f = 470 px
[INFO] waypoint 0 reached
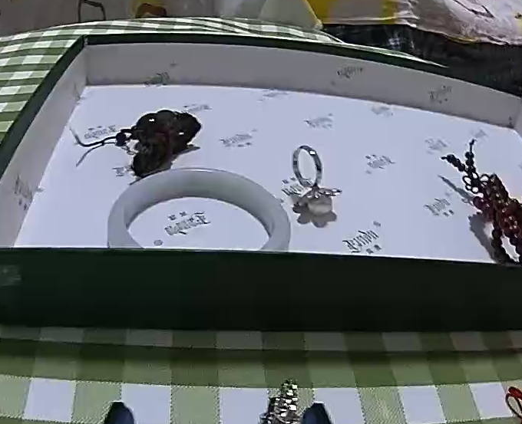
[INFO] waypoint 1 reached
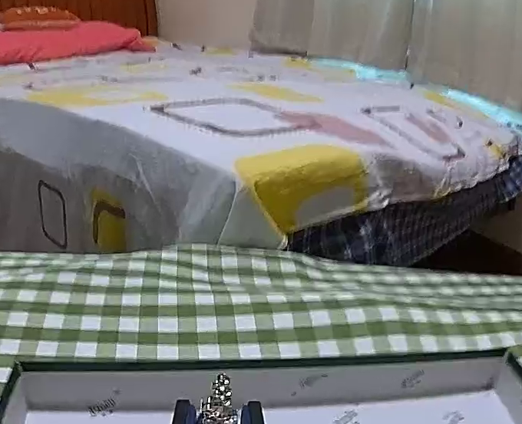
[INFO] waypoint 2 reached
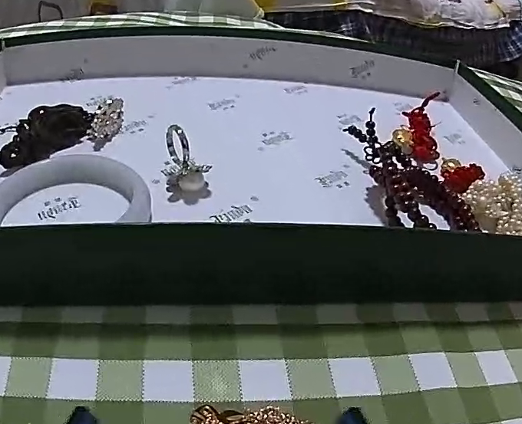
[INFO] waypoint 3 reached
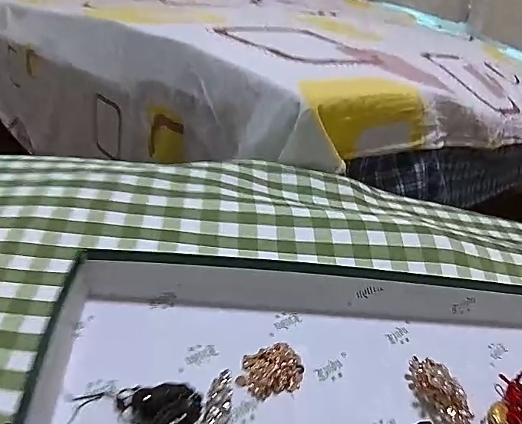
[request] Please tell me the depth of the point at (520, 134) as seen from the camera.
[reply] 95.0 cm.
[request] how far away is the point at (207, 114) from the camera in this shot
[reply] Somewhere near 58.2 cm.
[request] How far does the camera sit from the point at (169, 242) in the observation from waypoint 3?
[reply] 33.8 cm.
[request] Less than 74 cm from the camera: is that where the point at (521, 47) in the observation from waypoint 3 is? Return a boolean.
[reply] false
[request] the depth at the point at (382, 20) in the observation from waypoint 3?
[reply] Maybe 138.7 cm.
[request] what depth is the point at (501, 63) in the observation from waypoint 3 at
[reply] About 128.4 cm from the camera.
